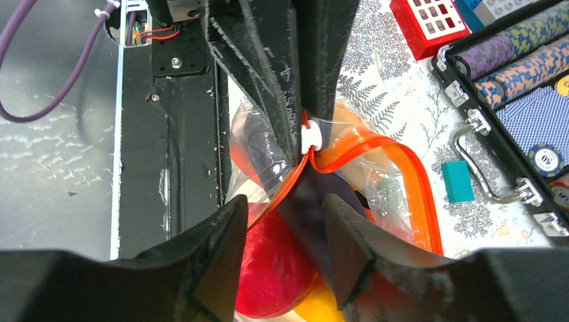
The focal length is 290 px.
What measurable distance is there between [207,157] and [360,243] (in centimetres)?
30.7

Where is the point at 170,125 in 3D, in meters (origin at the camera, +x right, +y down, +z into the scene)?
(-0.150, -0.050, 0.372)

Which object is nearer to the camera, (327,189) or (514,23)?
(327,189)

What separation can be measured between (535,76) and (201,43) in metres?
0.42

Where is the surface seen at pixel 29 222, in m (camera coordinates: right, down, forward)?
(-0.307, 0.069, 0.342)

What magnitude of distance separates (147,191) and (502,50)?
0.47 metres

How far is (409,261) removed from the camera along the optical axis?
6.5 cm

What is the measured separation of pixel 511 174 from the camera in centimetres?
34.0

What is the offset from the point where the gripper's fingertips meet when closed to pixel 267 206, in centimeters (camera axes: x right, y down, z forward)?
(-1.0, 0.5, 1.2)

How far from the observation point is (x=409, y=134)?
14.71 inches

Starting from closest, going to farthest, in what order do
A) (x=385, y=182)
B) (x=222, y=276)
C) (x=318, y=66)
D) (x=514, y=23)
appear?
(x=222, y=276) → (x=318, y=66) → (x=385, y=182) → (x=514, y=23)

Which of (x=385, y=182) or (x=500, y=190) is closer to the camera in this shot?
(x=385, y=182)

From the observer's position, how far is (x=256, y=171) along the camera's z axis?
176mm

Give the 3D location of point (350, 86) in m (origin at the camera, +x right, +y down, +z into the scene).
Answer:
(0.085, -0.105, 0.388)

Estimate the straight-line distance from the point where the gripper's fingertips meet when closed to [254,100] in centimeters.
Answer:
5.5

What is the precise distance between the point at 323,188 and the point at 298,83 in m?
0.06

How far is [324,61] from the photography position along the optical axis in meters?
0.12

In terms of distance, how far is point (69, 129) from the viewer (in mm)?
369

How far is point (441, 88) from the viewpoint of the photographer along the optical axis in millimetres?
389

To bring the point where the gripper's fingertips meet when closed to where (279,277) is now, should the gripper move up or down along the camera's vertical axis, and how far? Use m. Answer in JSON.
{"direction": "down", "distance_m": 0.049}

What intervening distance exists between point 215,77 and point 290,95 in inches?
11.68

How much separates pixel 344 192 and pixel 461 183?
26.3 centimetres

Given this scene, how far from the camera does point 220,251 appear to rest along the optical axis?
0.09 metres

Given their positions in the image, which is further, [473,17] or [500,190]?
[473,17]

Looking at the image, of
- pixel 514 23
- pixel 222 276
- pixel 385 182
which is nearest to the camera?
pixel 222 276

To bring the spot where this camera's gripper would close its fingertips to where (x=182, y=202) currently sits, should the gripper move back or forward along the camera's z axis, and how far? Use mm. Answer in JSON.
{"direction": "forward", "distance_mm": 201}

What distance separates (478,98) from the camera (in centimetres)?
34.8
